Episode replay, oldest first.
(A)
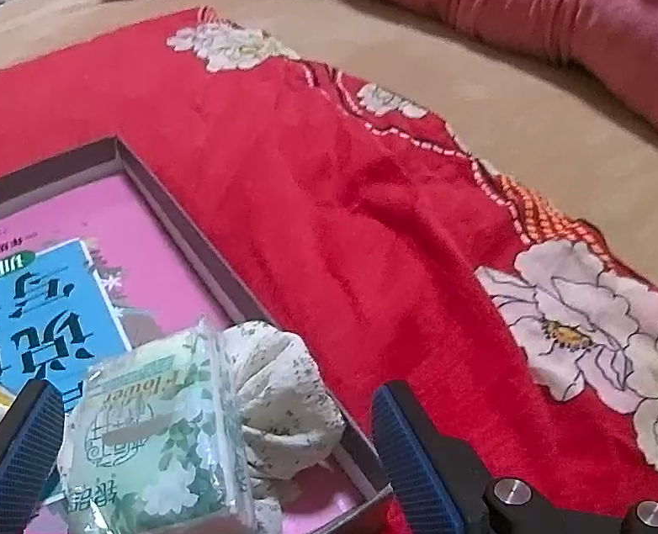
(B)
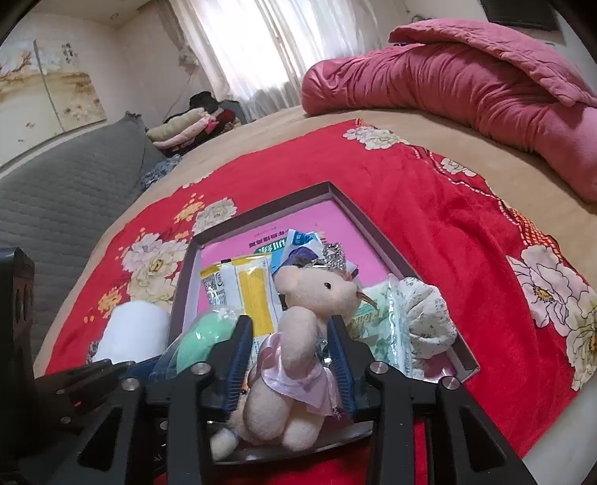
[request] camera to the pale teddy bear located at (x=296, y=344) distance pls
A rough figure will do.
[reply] about 95 mm
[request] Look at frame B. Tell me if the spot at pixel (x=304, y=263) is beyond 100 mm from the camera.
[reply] yes
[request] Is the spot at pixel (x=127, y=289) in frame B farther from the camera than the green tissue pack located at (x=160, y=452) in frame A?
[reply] yes
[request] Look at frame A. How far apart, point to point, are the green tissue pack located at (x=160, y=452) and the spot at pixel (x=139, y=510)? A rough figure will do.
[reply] about 18 mm
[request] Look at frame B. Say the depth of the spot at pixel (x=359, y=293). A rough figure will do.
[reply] about 132 mm
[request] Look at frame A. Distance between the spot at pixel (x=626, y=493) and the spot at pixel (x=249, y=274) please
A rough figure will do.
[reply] about 207 mm
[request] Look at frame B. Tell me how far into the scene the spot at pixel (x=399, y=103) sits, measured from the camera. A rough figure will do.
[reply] about 706 mm
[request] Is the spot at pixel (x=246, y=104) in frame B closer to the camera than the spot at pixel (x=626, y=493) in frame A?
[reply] no
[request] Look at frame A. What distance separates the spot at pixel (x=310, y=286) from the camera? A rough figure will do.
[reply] about 245 mm
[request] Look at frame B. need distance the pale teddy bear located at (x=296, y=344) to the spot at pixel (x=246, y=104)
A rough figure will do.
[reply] about 2848 mm
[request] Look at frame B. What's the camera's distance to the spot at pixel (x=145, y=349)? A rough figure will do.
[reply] about 167 mm
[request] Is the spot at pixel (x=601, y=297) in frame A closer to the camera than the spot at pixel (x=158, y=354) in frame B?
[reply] no
